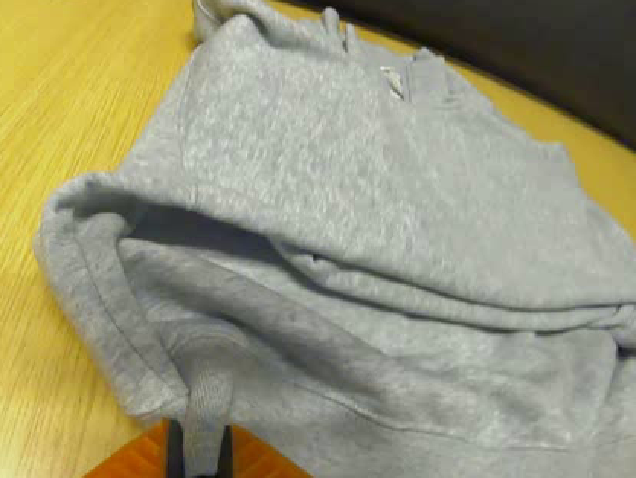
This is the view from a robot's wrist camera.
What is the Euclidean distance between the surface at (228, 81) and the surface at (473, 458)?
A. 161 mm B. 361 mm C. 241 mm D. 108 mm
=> C. 241 mm
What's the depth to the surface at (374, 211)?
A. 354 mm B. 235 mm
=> B. 235 mm
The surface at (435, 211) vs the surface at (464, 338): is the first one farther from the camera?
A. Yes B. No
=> A. Yes
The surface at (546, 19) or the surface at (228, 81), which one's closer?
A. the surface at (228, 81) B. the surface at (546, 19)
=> A. the surface at (228, 81)
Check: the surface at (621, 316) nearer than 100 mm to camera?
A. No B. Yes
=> A. No
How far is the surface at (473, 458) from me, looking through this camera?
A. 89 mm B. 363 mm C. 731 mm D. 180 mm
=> D. 180 mm
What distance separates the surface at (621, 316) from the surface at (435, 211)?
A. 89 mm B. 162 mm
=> B. 162 mm
